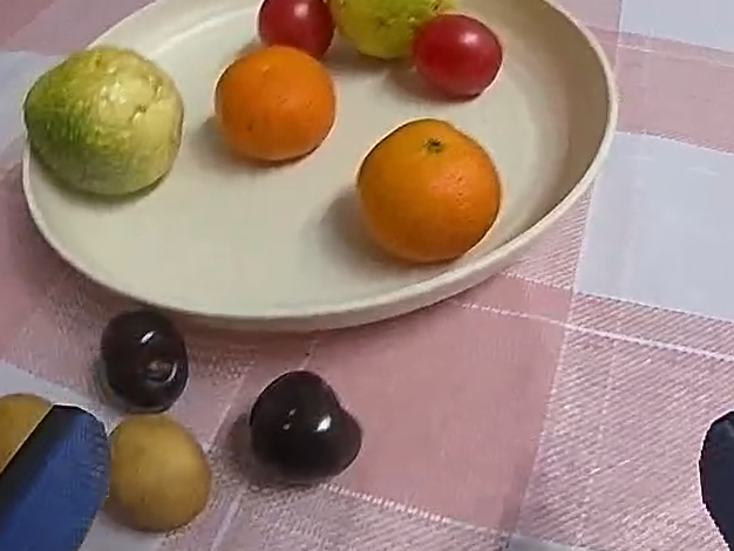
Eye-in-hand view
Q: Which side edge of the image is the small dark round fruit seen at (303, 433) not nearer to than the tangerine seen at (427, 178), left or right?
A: right
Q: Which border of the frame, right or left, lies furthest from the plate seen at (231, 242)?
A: right
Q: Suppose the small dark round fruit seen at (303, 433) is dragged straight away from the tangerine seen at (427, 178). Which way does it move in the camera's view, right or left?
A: left
